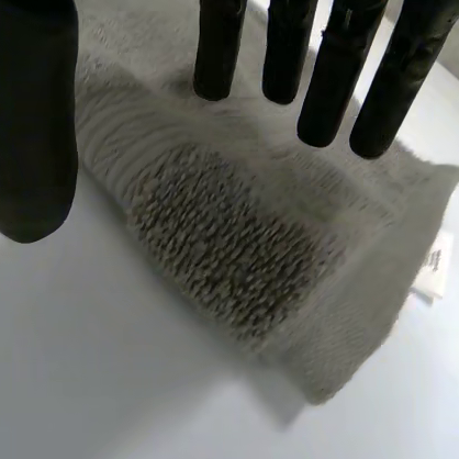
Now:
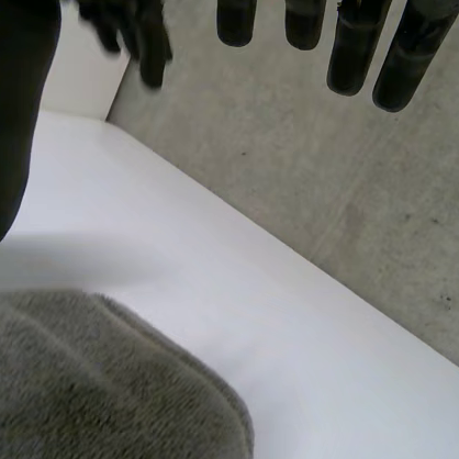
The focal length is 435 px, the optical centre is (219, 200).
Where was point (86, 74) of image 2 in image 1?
out of view
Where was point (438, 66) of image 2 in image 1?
out of view
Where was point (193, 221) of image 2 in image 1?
out of view
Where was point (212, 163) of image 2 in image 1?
out of view
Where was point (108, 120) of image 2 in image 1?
out of view
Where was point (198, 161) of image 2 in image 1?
out of view
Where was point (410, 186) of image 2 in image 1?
out of view
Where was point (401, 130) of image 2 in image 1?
out of view
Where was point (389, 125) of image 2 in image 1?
out of view
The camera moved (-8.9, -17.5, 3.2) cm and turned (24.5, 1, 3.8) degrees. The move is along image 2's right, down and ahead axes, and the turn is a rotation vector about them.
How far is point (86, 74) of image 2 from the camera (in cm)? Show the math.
In image 1: out of view, so can't triangulate
Depth ≈ 90.6 cm
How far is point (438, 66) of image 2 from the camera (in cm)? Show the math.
In image 1: out of view, so can't triangulate
Depth ≈ 64.8 cm
